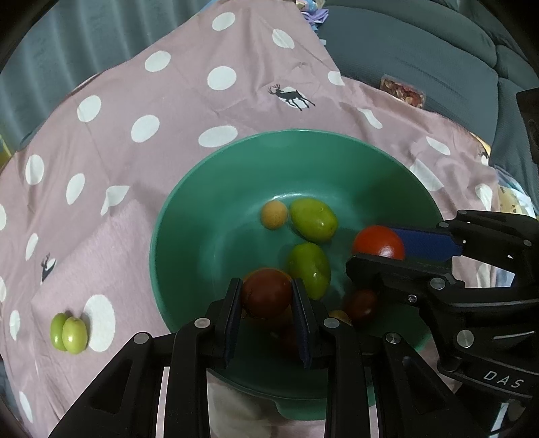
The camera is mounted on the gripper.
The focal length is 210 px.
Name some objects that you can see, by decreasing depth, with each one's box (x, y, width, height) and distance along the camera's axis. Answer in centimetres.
- clear snack packet: [380, 75, 46, 33], 34.2 cm
- small yellow round fruit: [260, 200, 28, 30], 19.9 cm
- green plastic bowl: [150, 130, 292, 290], 18.6 cm
- green grape: [290, 198, 48, 45], 17.8 cm
- green grape: [288, 242, 43, 58], 15.4 cm
- small yellow round fruit: [328, 310, 24, 15], 13.7 cm

